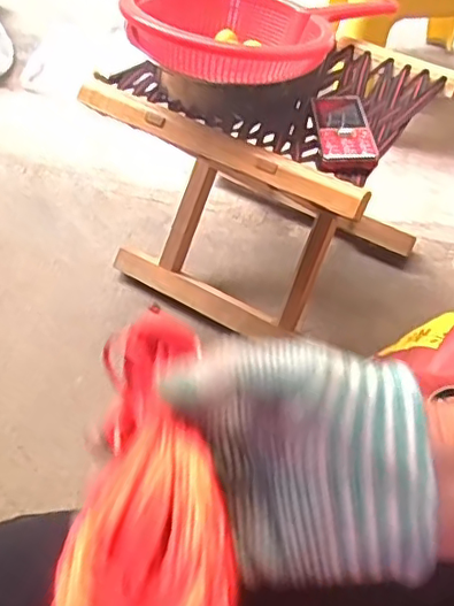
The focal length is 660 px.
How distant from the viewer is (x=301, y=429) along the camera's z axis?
257 mm

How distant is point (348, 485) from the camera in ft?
0.839

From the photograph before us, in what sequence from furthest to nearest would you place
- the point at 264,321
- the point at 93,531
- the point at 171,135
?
1. the point at 264,321
2. the point at 171,135
3. the point at 93,531

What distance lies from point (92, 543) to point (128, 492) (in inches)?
0.80

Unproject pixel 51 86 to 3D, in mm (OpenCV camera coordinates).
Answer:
(-335, -412, 1251)

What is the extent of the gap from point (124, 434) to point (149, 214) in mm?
779

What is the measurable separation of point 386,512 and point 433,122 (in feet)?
3.431

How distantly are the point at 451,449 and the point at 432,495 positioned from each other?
0.024 m

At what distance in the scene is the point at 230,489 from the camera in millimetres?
286

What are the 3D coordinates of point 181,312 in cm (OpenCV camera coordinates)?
(-6.3, 1.2, 90.5)

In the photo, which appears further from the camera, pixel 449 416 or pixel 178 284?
pixel 178 284

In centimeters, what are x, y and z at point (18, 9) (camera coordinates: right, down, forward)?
(-44.6, -62.9, 140.6)

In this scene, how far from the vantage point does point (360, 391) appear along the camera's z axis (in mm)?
252

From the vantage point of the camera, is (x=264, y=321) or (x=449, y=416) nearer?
(x=449, y=416)

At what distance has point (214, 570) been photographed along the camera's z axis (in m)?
0.225

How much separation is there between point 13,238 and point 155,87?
37.9 cm

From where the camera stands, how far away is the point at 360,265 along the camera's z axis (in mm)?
946

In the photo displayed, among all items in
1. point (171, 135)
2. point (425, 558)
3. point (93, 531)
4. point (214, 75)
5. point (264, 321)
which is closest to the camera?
point (93, 531)

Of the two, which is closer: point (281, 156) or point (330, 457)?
point (330, 457)

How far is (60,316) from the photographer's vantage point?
91.3cm

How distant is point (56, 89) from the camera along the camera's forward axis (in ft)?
4.116

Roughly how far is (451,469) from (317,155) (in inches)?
17.67

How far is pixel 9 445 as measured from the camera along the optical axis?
2.616ft
